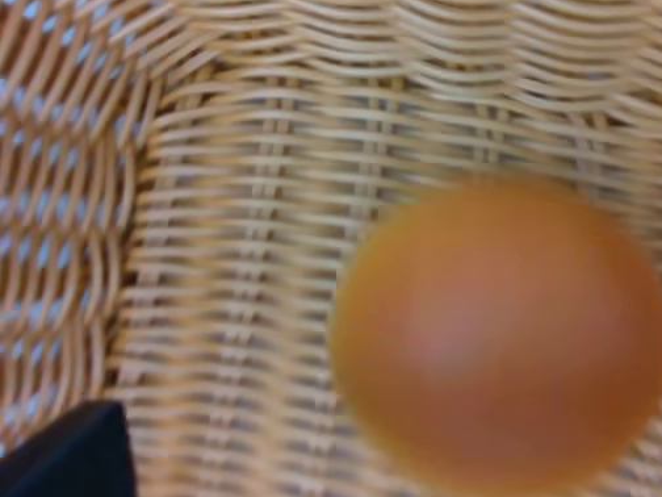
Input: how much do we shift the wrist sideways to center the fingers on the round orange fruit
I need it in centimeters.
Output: 1.1 cm right.
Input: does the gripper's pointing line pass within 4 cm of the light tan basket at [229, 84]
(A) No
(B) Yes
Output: A
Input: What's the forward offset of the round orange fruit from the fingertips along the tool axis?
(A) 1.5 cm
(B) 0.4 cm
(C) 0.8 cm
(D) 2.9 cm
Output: D
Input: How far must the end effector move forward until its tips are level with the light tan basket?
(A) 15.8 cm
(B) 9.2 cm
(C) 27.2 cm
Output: B
